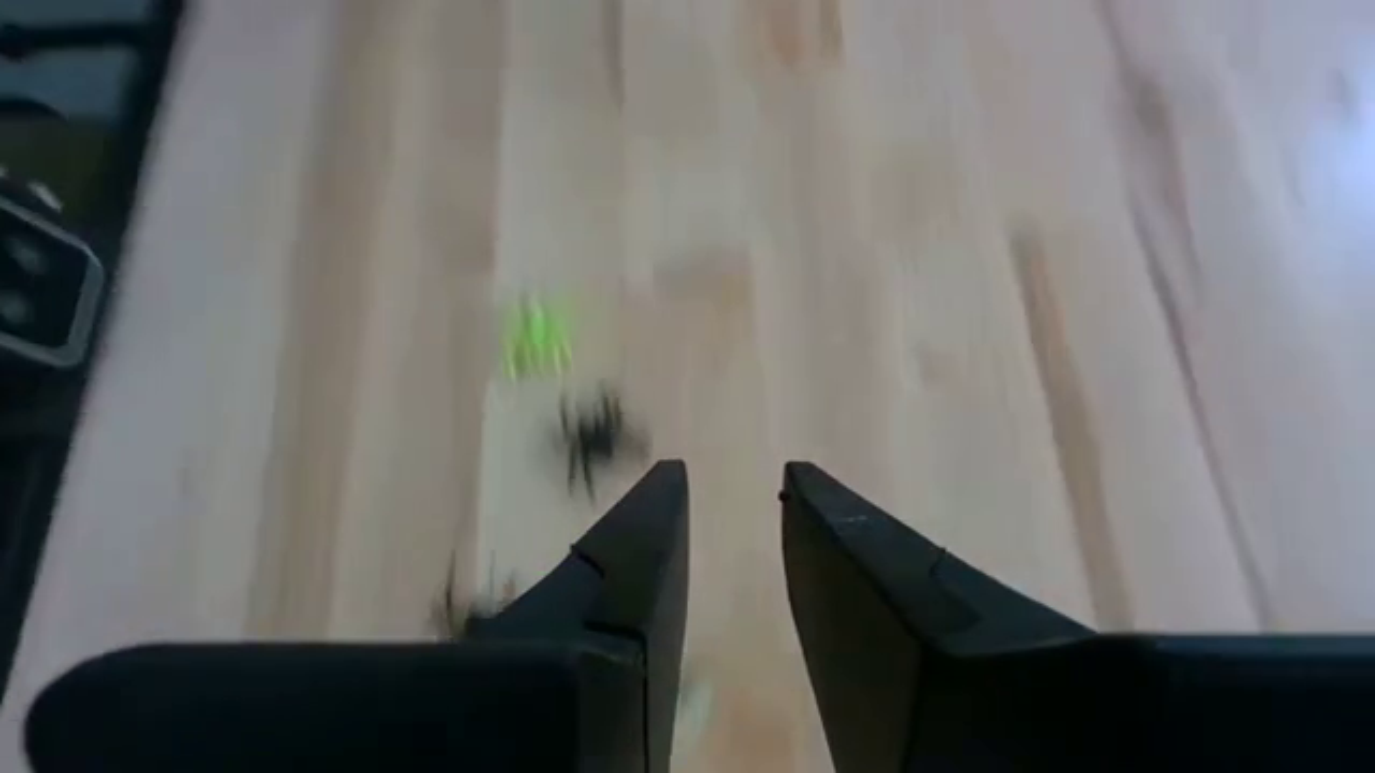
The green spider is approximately 2.3cm in width.
